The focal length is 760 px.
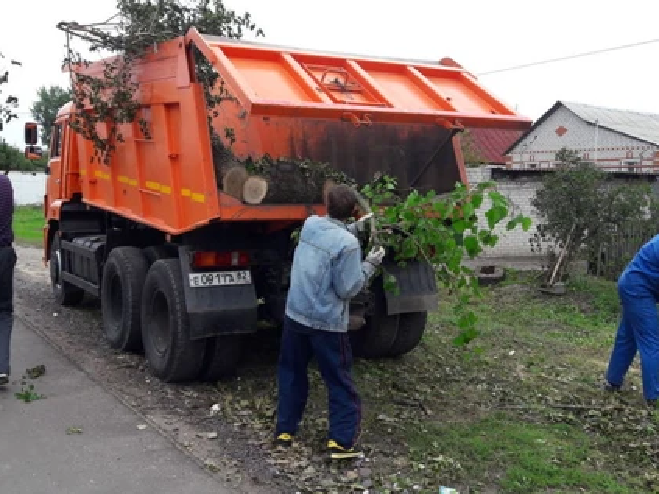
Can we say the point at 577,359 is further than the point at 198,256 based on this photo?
Yes

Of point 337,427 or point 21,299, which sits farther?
point 21,299

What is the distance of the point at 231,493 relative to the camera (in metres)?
4.34

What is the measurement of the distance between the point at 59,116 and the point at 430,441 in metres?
7.10

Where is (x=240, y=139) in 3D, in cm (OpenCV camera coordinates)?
(-69, -83, 579)

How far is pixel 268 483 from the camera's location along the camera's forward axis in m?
4.48

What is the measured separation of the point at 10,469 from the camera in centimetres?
458

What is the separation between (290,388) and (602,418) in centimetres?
235

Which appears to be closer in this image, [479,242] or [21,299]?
[479,242]

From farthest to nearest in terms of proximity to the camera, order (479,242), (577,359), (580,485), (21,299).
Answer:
(21,299) > (577,359) > (479,242) > (580,485)

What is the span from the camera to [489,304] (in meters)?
10.7

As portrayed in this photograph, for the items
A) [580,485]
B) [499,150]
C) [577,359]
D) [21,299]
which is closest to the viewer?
[580,485]

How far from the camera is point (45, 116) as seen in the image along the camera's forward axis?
50.6 meters

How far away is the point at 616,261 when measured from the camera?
12.3 meters

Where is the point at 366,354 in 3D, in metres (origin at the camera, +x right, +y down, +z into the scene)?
(0.34, 0.98, 6.98)

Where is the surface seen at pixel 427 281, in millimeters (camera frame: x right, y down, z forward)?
(831, 289, 6465)

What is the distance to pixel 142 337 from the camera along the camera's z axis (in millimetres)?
6930

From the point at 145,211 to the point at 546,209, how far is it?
265 inches

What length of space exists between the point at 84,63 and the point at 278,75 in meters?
2.81

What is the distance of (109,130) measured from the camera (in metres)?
7.58

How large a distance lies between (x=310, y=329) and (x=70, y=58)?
13.8ft

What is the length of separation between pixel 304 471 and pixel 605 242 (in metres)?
8.20

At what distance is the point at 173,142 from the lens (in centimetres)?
615
